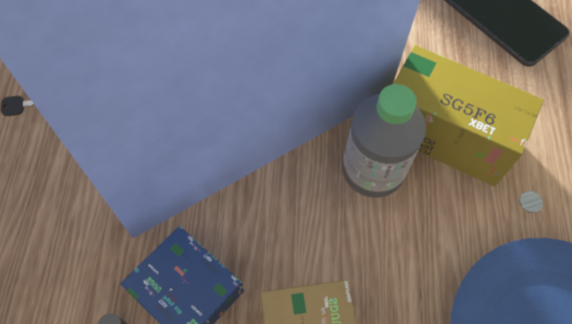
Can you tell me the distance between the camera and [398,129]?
465 mm

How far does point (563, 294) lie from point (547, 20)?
31.3 centimetres

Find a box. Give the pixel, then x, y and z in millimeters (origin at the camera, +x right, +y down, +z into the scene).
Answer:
(183, 287), at (-87, 107, 484)

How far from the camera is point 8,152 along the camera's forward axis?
1.886 ft

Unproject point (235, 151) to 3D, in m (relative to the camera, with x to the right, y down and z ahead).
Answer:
(-0.045, -0.009, 0.511)

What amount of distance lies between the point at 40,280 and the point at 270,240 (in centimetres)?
21.3

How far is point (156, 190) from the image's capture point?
486 millimetres

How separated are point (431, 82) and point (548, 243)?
18.2 cm

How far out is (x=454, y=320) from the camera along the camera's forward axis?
487mm

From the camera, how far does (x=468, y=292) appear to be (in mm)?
501

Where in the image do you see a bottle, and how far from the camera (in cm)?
[383, 141], 47.2 cm

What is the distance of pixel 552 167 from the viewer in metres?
0.574

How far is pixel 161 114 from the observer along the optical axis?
39.9 centimetres

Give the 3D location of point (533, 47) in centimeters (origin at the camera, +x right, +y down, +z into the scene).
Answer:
(27.3, -12.6, 62.9)

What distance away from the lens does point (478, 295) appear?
1.652ft
